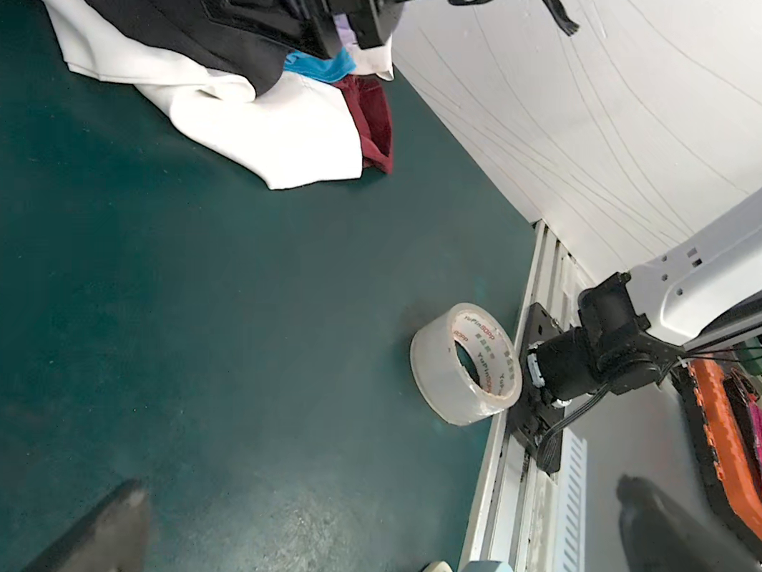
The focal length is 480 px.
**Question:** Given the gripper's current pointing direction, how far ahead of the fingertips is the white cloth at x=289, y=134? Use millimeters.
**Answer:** 366 millimeters

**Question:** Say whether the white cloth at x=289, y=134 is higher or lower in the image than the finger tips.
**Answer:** Higher

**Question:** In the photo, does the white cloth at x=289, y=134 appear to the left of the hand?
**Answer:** Yes

